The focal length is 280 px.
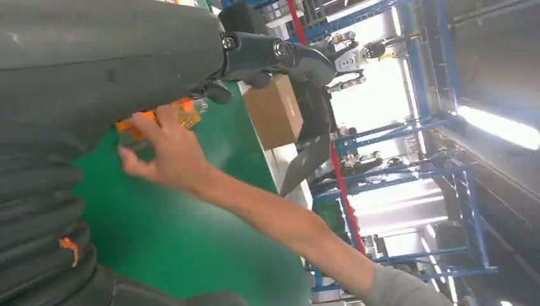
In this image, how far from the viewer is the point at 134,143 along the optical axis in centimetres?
38.2

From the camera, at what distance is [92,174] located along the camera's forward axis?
308mm

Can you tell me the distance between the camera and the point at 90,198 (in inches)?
11.65

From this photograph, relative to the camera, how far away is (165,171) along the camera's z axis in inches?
13.29

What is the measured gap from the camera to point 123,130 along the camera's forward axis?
369 millimetres

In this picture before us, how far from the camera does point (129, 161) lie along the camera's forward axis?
0.338 metres

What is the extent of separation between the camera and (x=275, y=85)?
32.88 inches
